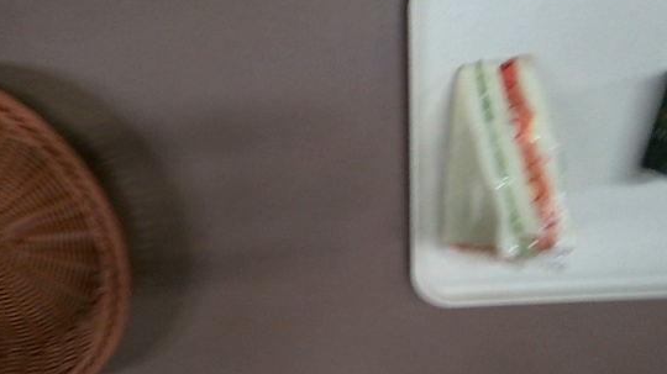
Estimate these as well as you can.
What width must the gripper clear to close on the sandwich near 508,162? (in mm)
It's about 85 mm across.

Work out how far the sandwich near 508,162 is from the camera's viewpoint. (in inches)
Somewhere near 11.9 in.

